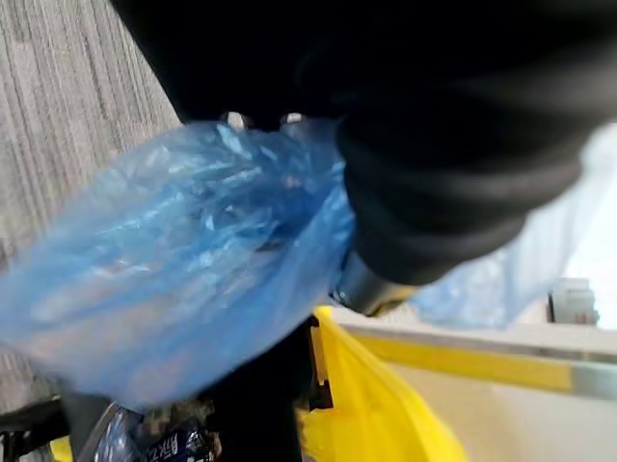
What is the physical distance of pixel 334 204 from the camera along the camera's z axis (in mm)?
103

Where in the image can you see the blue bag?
(183,260)

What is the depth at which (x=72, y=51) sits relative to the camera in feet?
1.835

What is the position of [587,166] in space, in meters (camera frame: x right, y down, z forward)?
(0.216, -0.066, 0.238)

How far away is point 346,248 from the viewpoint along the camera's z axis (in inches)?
3.82

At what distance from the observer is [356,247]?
0.279 feet

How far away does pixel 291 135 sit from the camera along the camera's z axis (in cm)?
10.0

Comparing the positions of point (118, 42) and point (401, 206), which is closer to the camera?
point (401, 206)

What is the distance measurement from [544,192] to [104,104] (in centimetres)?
75.5

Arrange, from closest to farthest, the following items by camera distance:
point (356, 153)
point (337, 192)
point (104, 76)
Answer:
1. point (356, 153)
2. point (337, 192)
3. point (104, 76)

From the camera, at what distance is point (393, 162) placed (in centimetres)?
5.7

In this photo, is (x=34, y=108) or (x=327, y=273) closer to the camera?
(x=327, y=273)

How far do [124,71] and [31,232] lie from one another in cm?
36.6

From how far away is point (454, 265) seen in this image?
0.231ft

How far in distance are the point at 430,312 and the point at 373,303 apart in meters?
0.032

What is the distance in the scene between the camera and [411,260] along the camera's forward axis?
0.071 meters

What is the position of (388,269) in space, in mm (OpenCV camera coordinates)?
(20, 6, 80)

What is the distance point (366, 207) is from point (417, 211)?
12 millimetres
